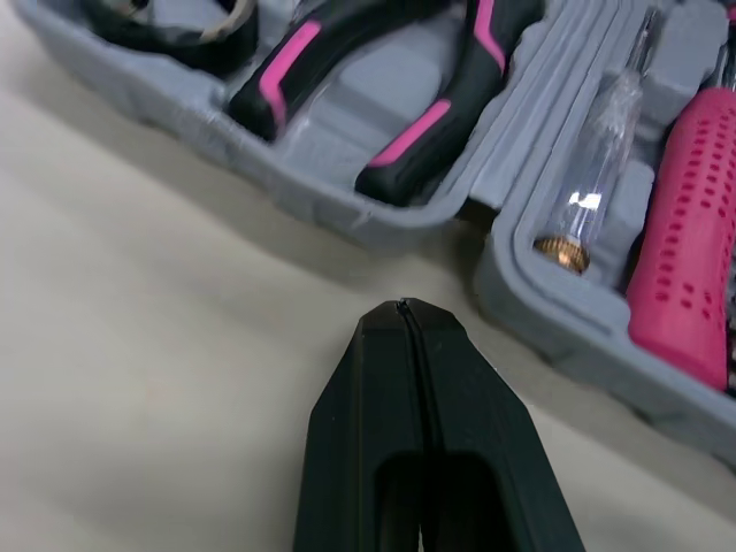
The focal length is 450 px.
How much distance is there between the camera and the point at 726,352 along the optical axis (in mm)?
92

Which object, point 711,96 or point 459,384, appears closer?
point 459,384

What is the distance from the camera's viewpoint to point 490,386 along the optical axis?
6.6 cm

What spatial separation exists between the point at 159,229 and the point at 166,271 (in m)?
0.01

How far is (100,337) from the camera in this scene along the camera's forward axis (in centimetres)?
9.6

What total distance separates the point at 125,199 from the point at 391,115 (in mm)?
70

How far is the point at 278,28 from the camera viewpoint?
12.8cm

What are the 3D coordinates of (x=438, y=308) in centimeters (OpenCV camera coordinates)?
(1.5, 0.7, 9.0)

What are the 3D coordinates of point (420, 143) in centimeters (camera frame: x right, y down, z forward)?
(1.3, -3.0, 10.4)

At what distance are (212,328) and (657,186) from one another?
11.9 cm

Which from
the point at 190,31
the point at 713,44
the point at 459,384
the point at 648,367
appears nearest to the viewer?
the point at 459,384

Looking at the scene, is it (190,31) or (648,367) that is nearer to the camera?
(648,367)

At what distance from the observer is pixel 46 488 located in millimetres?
83

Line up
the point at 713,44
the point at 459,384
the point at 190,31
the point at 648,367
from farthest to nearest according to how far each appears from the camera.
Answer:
the point at 713,44 → the point at 190,31 → the point at 648,367 → the point at 459,384

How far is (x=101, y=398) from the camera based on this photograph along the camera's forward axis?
0.298 feet

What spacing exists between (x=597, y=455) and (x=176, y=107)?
11.8cm

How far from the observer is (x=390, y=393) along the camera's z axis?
0.06 metres

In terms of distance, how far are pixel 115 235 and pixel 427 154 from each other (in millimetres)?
75

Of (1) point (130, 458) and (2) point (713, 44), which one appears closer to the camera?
(1) point (130, 458)

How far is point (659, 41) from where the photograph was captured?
5.59 inches

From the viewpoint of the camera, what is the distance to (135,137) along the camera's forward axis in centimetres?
11.8

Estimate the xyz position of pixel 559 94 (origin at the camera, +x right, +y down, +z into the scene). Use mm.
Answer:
(53, -48, 121)

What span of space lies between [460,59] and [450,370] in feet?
0.30
